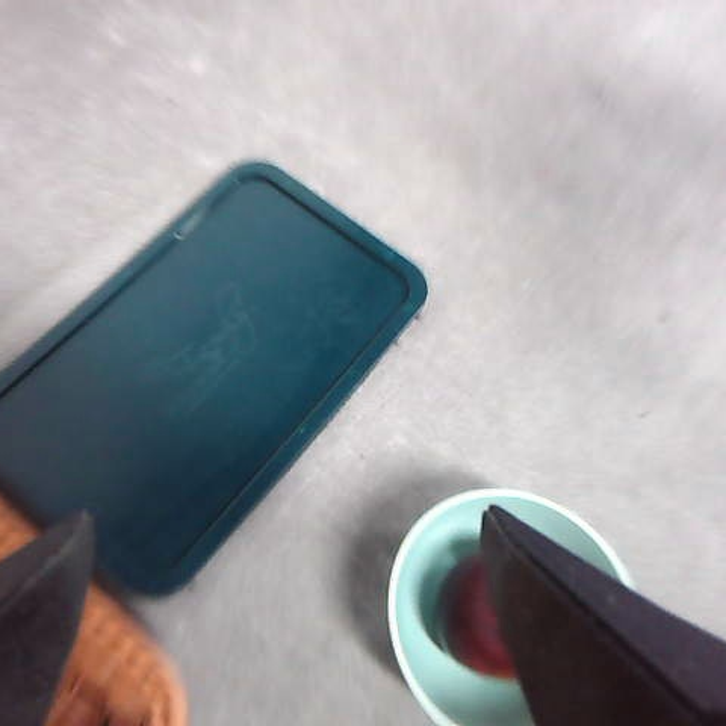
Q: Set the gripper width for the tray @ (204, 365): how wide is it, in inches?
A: 6.5 inches
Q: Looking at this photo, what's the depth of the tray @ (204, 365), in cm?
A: 41.7 centimeters
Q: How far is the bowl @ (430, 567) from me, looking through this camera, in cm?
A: 37.5 centimeters
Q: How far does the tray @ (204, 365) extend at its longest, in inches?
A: 10.5 inches
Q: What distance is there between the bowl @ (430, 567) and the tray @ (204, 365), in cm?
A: 17.4 centimeters
